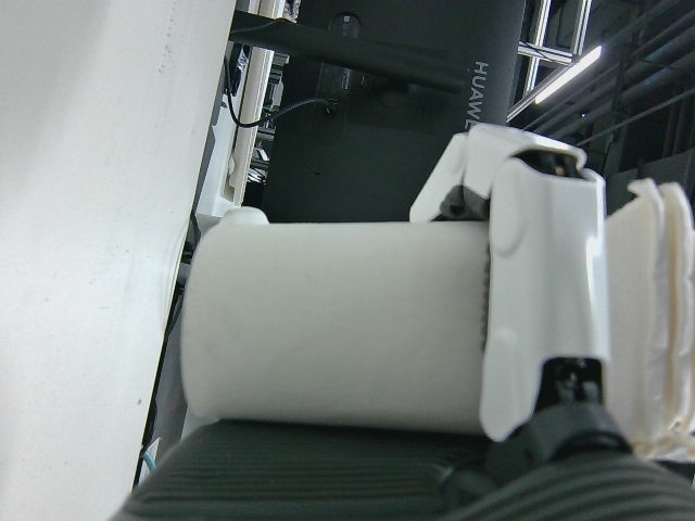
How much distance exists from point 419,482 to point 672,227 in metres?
0.070

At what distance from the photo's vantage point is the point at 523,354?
8.2cm

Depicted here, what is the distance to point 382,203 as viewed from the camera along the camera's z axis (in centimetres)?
66.9

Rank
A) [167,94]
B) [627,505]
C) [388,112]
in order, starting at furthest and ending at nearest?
[388,112], [167,94], [627,505]

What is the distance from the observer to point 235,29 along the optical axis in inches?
21.99

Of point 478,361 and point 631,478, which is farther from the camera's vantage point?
point 478,361

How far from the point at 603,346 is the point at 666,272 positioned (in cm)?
2.9

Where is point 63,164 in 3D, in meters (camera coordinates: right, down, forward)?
(-0.133, -0.047, 0.235)

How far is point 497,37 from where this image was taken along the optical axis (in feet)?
2.229

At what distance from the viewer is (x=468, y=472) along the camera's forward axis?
0.085 metres

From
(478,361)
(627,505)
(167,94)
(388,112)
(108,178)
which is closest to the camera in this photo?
(627,505)

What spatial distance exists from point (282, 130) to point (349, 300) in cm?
61.9

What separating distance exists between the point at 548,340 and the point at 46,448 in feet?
0.932

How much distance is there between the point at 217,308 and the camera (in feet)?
0.341

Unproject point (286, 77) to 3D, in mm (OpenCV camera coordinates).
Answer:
(-86, -256, 691)

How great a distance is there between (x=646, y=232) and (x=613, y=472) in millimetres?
49

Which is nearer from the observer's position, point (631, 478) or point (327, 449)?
point (631, 478)

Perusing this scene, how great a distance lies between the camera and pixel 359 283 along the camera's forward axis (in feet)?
0.327

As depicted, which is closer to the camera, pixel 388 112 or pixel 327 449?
pixel 327 449

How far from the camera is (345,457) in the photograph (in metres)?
0.095

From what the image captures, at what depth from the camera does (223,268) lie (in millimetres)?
107

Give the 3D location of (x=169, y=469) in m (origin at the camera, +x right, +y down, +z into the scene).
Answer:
(-0.033, 0.038, 0.092)

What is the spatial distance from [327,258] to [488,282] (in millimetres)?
32
